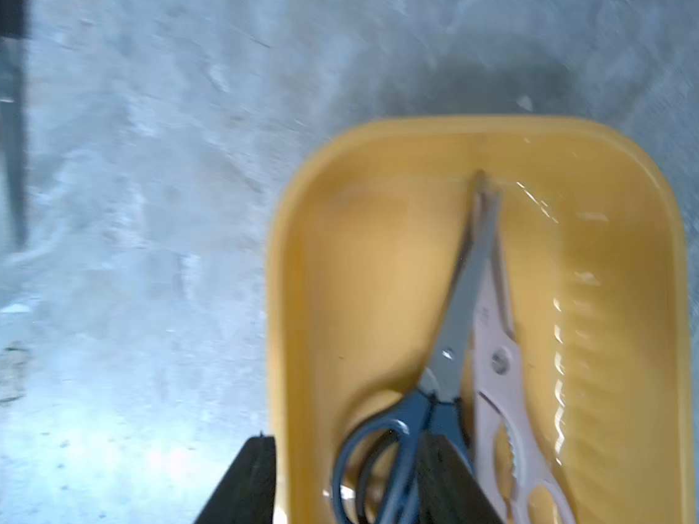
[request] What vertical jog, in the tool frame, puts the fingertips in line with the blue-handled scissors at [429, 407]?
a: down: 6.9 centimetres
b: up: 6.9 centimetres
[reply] a
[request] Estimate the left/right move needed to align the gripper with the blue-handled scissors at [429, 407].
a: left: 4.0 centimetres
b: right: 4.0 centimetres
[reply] b
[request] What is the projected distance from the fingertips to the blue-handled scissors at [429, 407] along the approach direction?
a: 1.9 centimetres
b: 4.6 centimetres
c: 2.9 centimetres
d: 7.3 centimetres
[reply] d
